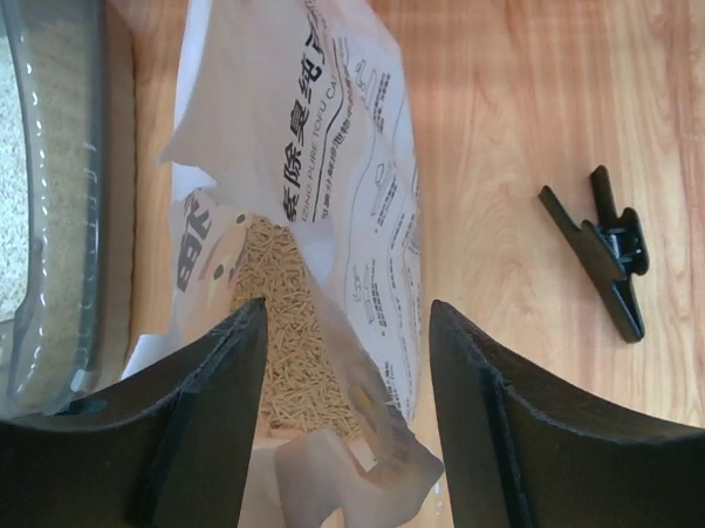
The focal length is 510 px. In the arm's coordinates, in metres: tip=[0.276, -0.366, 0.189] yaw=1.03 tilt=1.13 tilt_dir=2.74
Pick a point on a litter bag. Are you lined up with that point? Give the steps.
Litter bag: pixel (289, 150)
Where the gripper would land if lowered vertically: (401, 331)
Error right in the image ≈ -0.012 m
Error up in the image ≈ 0.044 m
Image right, in the arm's axes = (cos(yaw), sin(yaw)) = (cos(1.03), sin(1.03)) = (0.515, 0.857)
Image up, in the arm's axes = (-sin(yaw), cos(yaw)) = (-0.857, 0.515)
Move = error right × image right + error up × image up = -0.012 × (0.515, 0.857) + 0.044 × (-0.857, 0.515) = (-0.044, 0.012) m
Target = tip + move = (0.276, -0.366) + (-0.044, 0.012) = (0.232, -0.354) m
Distance to move = √((-0.044)² + 0.012²) = 0.046 m
Lined up (within 0.02 m)? 0.046 ≥ 0.02, so no
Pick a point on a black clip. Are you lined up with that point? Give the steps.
Black clip: pixel (607, 244)
Where the gripper would land if lowered vertically: (401, 331)
Error right in the image ≈ 0.099 m
Error up in the image ≈ 0.047 m
Image right, in the arm's axes = (cos(yaw), sin(yaw)) = (cos(1.03), sin(1.03)) = (0.515, 0.857)
Image up, in the arm's axes = (-sin(yaw), cos(yaw)) = (-0.857, 0.515)
Move = error right × image right + error up × image up = 0.099 × (0.515, 0.857) + 0.047 × (-0.857, 0.515) = (0.011, 0.109) m
Target = tip + move = (0.276, -0.366) + (0.011, 0.109) = (0.287, -0.257) m
Distance to move = √(0.011² + 0.109²) = 0.110 m
Lined up (within 0.02 m)? 0.110 ≥ 0.02, so no
